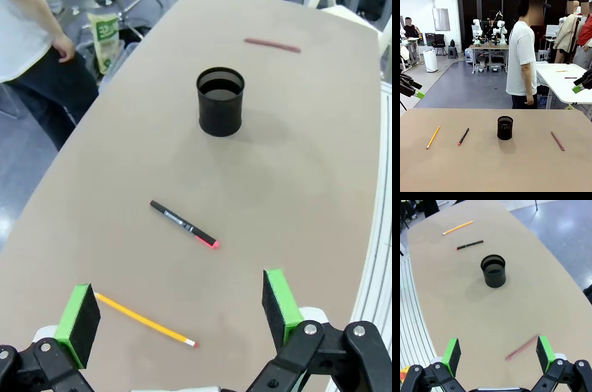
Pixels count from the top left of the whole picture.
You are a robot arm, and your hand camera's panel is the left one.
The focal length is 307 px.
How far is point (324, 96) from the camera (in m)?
0.580
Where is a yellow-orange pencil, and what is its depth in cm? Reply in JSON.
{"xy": [144, 318], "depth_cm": 43.5}
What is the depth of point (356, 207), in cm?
47.0
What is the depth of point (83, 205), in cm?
53.6
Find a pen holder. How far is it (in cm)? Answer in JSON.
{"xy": [221, 102], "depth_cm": 48.0}
